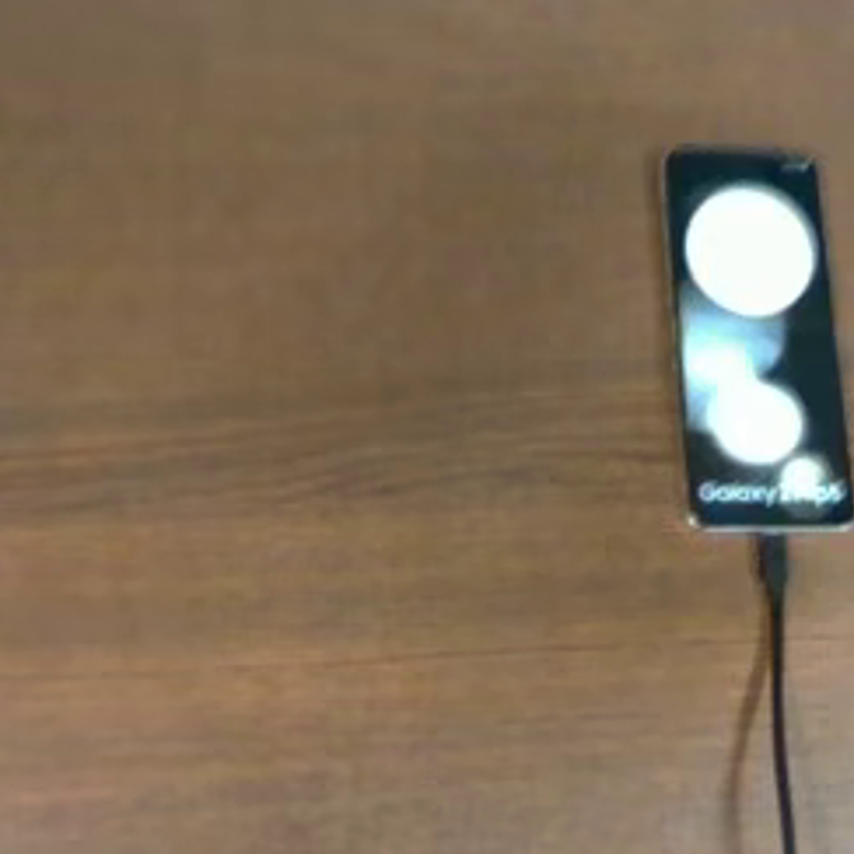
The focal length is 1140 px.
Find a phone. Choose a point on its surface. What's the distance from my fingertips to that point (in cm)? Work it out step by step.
Where the fingertips would meet: pixel (429, 699), depth ≈ 9.5 cm
Phone: pixel (743, 218), depth ≈ 49.6 cm
Forward = object depth - fingertip depth = 49.6 - 9.5 = 40.1 cm
Right of the fingertips ≈ 13.3 cm
Down from the fingertips ≈ -6.8 cm
Straight-line distance = √(forward² + right² + down²) = √(40.1² + 13.3² + (-6.8)²) = 42.8 cm
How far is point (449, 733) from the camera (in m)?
0.424
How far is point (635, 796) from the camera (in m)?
0.425
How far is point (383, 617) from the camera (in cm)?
43.4
